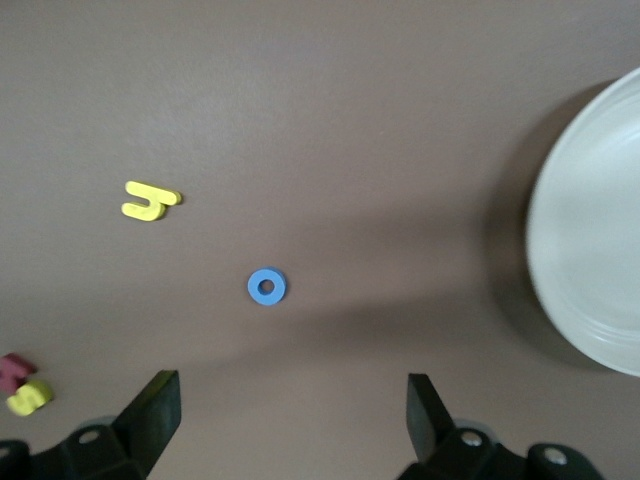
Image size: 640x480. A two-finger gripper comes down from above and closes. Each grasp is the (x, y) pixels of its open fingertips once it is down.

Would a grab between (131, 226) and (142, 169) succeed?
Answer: Yes

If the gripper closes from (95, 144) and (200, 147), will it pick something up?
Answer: No

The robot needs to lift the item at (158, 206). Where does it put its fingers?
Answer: [[148, 235], [159, 169]]

